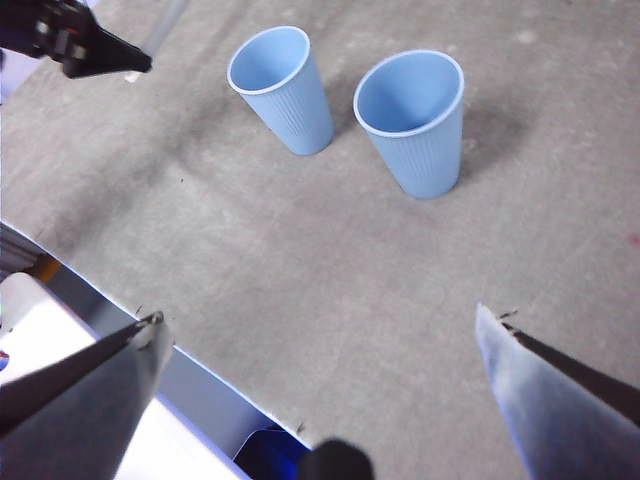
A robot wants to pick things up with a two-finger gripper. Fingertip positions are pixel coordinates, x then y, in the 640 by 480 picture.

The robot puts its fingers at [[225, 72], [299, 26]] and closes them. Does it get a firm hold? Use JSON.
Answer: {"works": false, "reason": "misses"}

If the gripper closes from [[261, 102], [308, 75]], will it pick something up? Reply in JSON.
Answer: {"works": false, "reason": "too_narrow"}

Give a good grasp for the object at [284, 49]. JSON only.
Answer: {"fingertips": [[241, 107], [321, 58]]}

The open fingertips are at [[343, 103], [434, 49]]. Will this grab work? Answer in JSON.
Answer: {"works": false, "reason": "slips"}

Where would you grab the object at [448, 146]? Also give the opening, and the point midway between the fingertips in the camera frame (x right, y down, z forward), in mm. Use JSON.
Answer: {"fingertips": [[359, 135], [471, 98]], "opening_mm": 90, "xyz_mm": [68, -96, 359]}

